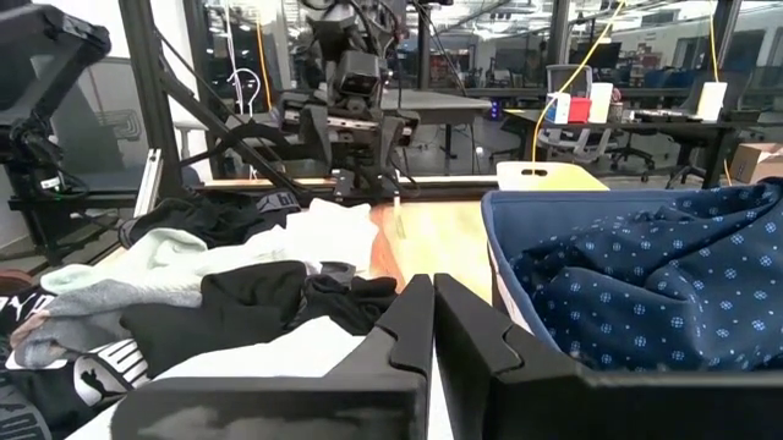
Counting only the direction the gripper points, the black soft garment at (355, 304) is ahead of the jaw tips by 226mm.
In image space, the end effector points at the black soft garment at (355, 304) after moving down.
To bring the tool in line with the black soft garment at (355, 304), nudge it left.
